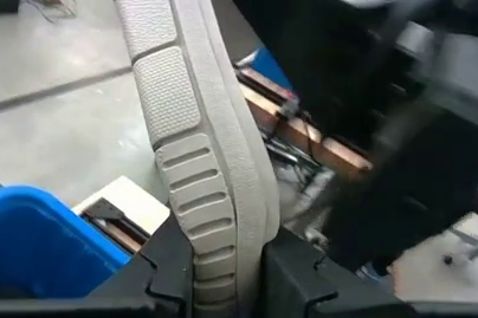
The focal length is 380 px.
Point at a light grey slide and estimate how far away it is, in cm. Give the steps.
Location: (213, 161)
Opposite edges: (153, 145), (253, 121)
Size in the image = √((253 − 153)² + (145 − 121)²) = 103 px
Real size ≈ 2.2 cm
Distance from the camera = focal length × real size ÷ size in the image = 380 × 2.2 ÷ 103 = 8.1 cm
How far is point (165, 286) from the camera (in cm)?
6.3
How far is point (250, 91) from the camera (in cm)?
161.8
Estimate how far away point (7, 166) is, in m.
2.013
